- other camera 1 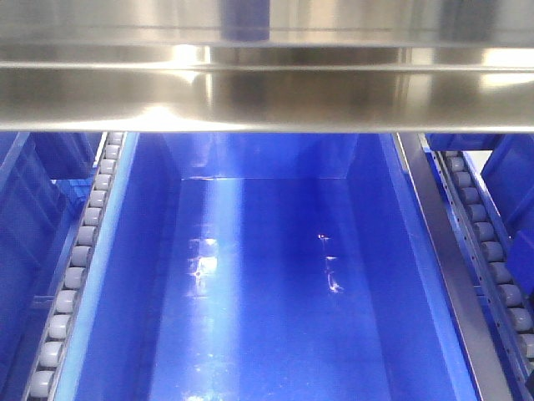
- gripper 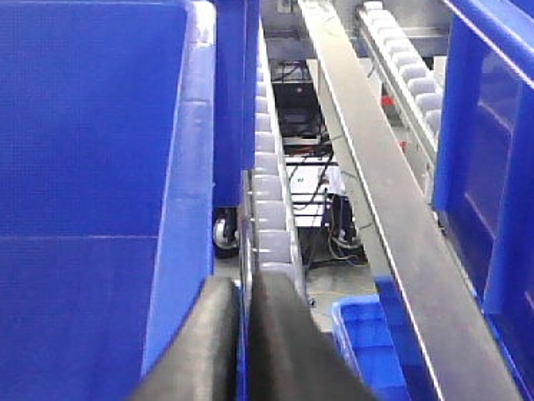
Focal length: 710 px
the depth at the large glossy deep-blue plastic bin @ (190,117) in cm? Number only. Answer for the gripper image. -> 27.7
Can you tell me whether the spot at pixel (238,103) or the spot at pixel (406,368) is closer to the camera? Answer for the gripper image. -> spot at pixel (406,368)
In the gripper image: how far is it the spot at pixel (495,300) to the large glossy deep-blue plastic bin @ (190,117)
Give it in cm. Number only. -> 21.6
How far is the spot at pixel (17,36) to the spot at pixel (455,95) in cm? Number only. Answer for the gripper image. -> 26.9
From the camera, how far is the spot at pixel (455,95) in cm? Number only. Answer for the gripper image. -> 44.8
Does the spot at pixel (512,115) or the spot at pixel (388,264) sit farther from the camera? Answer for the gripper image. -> spot at pixel (388,264)
